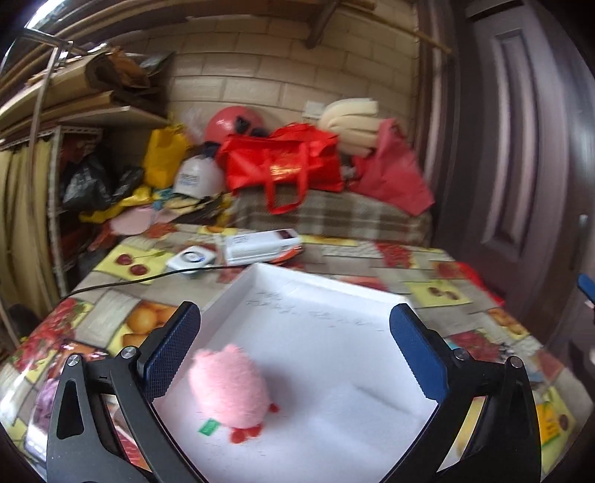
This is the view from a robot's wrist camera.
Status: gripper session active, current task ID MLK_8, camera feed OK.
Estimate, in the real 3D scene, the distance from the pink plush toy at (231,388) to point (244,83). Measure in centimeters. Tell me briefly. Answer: roughly 113.9 cm
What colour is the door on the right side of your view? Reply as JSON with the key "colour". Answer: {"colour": "dark brown"}
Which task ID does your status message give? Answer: The task ID is MLK_8.
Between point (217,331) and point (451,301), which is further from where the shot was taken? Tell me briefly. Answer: point (451,301)
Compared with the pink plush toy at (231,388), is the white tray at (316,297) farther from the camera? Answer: Yes.
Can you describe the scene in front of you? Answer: I'm looking at a table with a patterned, food-themed covering, and on it is a shallow white box holding a fluffy pink toy. Behind the table are several bags and other items piled up against a pale brick wall. There is a dark panelled door on the right and shelving on the left.
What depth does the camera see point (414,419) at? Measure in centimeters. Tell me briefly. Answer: Around 15.5 cm.
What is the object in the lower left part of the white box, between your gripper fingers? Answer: It is a fluffy pink plush toy with small red feet.
